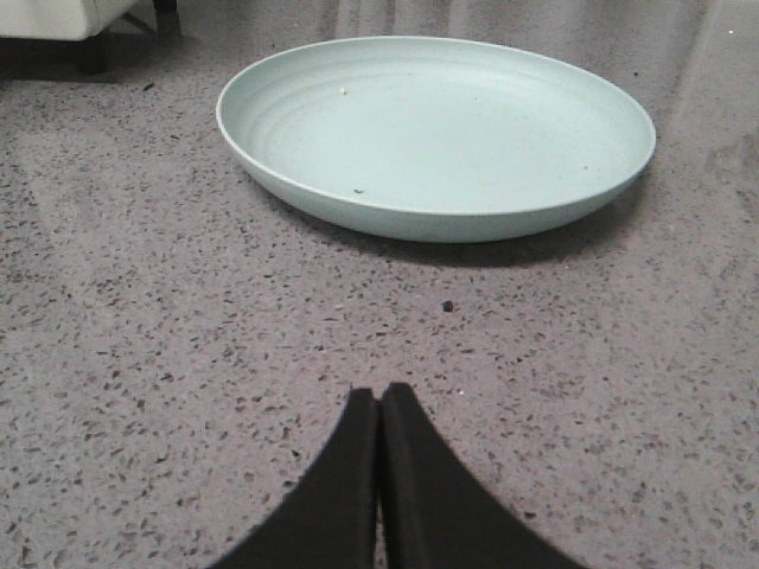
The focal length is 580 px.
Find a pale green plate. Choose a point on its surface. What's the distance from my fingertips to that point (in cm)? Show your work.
Where the fingertips would meet: at (387, 429), depth: about 11.7 cm
Pale green plate: at (420, 139), depth: about 30.1 cm
Forward = object depth - fingertip depth = 30.1 - 11.7 = 18.4 cm
Right of the fingertips: about 1.8 cm
Down from the fingertips: about -10.1 cm
Total distance = sqrt(forward^2 + right^2 + down^2) = sqrt(18.4^2 + 1.8^2 + (-10.1)^2) = 21.1 cm
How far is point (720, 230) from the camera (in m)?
0.25
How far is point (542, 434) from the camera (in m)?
0.17
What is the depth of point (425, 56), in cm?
35.7
